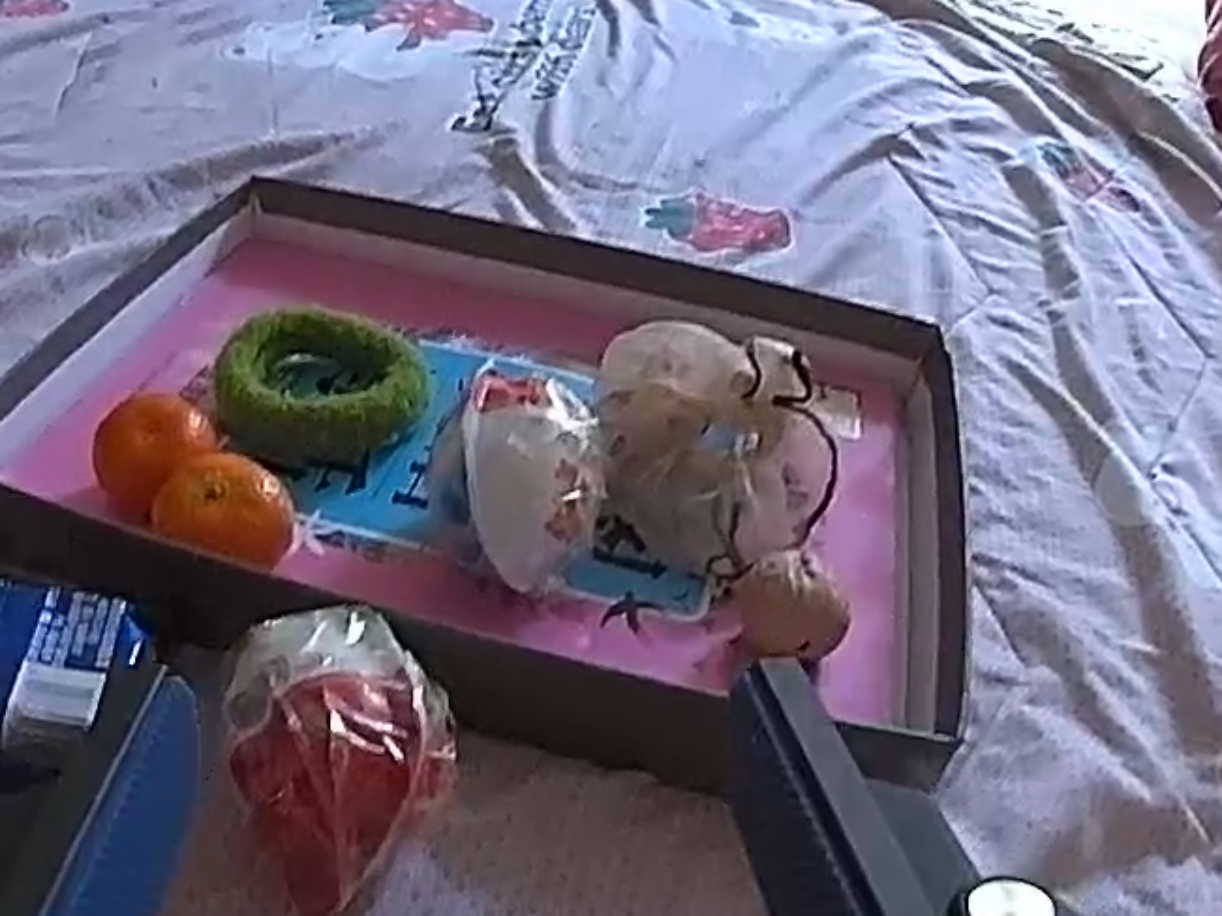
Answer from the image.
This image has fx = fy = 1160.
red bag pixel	(x=342, y=749)
